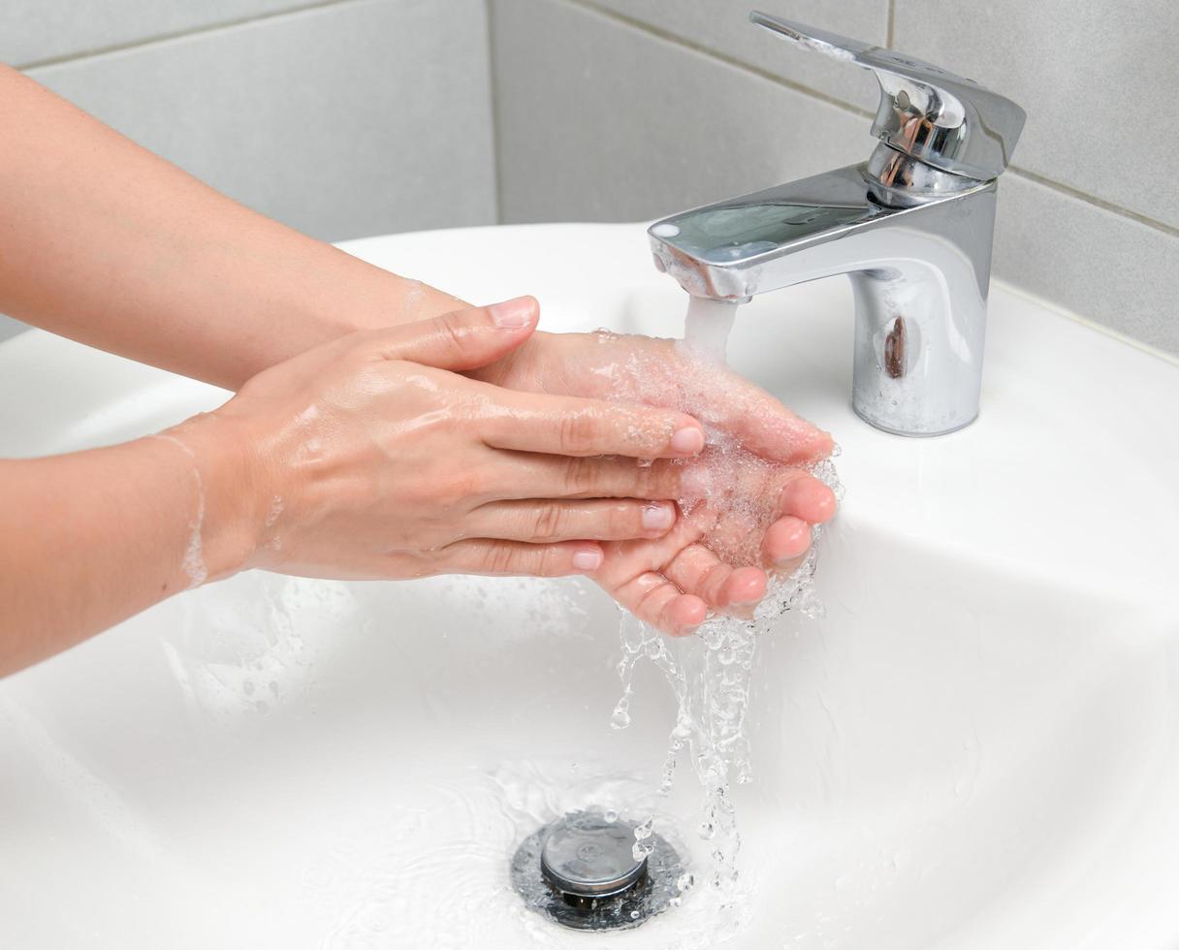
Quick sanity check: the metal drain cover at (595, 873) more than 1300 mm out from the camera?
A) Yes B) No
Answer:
B
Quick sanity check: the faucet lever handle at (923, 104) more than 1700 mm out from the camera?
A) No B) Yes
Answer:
A
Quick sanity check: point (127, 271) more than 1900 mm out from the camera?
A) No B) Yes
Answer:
A
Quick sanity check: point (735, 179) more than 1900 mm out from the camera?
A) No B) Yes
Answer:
A
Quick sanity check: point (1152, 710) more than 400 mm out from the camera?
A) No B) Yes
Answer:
B
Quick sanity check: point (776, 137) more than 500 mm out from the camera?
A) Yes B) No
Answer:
A
